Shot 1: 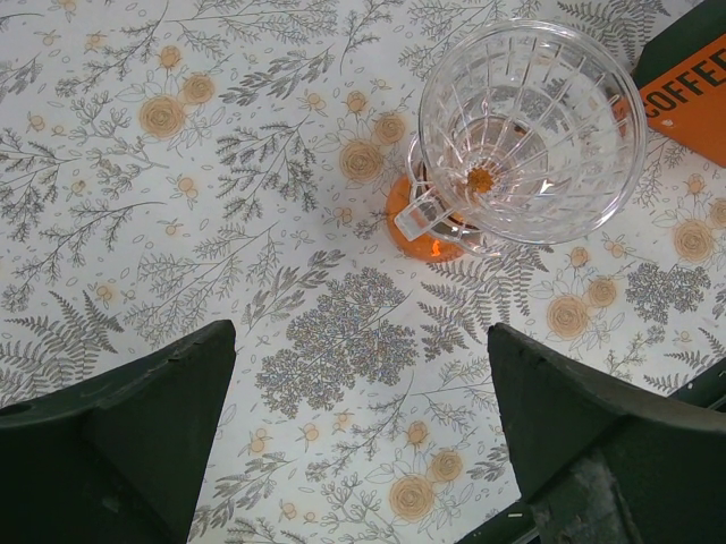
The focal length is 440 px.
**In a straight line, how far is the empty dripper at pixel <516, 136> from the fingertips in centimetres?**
17

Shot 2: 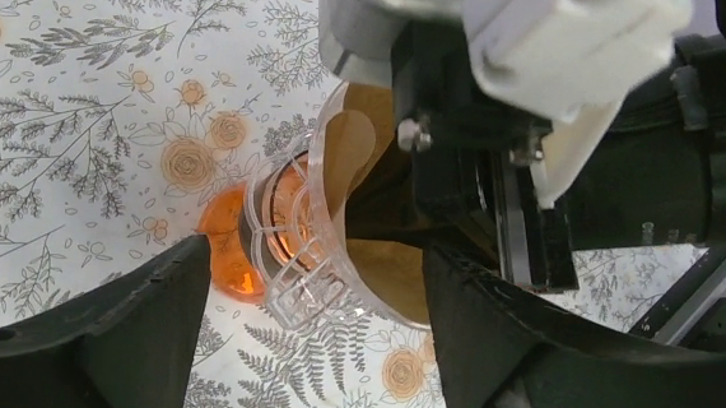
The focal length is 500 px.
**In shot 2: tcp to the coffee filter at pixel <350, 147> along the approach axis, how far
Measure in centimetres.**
2

